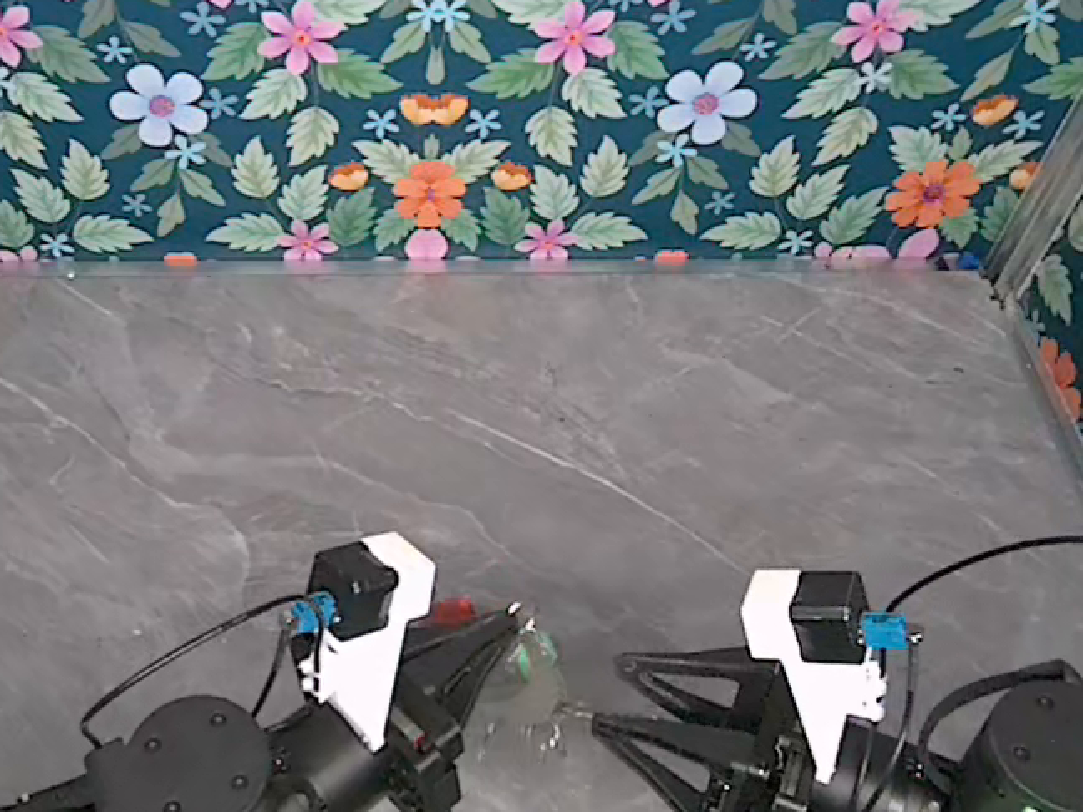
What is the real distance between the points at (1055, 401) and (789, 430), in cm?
29.9
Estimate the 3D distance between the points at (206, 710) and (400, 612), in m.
0.093
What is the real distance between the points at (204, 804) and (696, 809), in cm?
25.1
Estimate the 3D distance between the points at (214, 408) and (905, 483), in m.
0.620
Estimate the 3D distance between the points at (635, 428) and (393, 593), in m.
0.641
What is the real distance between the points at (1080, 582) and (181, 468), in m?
0.764
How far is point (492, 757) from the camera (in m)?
0.915
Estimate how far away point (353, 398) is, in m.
1.135
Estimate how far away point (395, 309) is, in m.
1.204
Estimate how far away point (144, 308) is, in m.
1.201
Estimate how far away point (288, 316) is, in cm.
119.8
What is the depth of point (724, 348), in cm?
116.9
